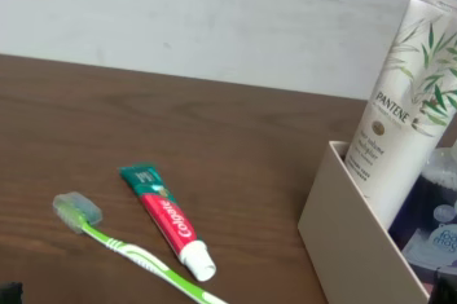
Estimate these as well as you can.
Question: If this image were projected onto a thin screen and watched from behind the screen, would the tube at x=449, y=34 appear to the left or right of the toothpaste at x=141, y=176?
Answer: left

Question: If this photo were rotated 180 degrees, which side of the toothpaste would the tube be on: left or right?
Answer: left

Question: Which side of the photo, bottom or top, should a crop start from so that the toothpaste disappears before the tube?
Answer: bottom

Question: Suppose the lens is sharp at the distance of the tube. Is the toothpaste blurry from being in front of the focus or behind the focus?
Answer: behind the focus

